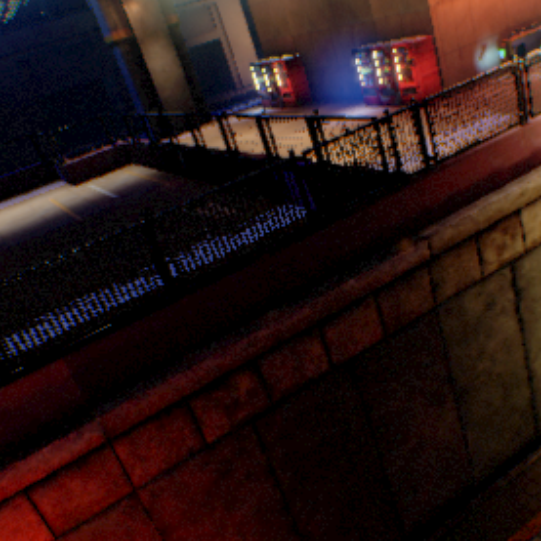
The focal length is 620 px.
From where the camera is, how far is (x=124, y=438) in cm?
911

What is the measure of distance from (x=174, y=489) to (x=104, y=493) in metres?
1.07

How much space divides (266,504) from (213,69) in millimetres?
39568

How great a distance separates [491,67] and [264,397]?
16.4 m

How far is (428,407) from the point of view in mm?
11865

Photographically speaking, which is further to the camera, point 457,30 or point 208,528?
point 457,30

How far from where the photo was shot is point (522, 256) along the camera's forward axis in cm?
1220

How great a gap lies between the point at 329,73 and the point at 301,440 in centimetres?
1917

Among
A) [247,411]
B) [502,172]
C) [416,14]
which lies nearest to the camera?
[247,411]

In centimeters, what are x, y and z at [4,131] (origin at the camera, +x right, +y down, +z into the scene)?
(-1493, -778, 3821)

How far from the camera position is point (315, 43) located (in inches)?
1030

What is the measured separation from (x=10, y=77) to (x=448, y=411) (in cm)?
3383

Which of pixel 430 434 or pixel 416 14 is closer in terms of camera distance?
pixel 430 434

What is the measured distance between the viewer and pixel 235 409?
9839 mm

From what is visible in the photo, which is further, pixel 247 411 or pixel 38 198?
pixel 38 198

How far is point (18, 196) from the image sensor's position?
28493mm

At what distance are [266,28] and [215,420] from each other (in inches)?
924

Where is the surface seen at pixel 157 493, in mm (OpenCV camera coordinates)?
(-1674, 3417, 9567)

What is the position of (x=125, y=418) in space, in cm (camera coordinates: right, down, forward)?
(-197, 210, 889)

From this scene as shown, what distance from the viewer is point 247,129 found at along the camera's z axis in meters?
26.8

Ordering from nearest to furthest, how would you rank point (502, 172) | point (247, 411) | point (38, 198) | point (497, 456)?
1. point (247, 411)
2. point (502, 172)
3. point (497, 456)
4. point (38, 198)

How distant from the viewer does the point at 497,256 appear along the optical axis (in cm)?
1180

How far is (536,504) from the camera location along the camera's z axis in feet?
40.5
